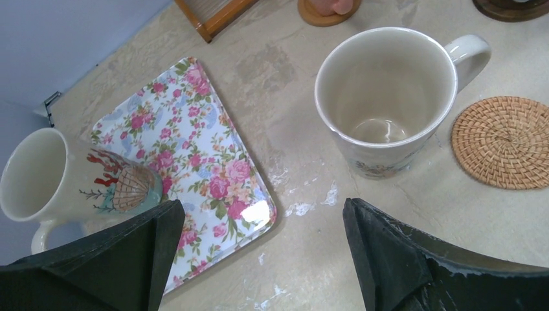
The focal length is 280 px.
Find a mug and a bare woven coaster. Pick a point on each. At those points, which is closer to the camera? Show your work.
Mug: at (392, 78), depth ~ 24.0 cm
Bare woven coaster: at (500, 131), depth ~ 27.6 cm
Depths: 24.0 < 27.6
Answer: mug
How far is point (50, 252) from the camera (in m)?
0.080
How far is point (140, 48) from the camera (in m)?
0.491
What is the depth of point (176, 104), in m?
0.420
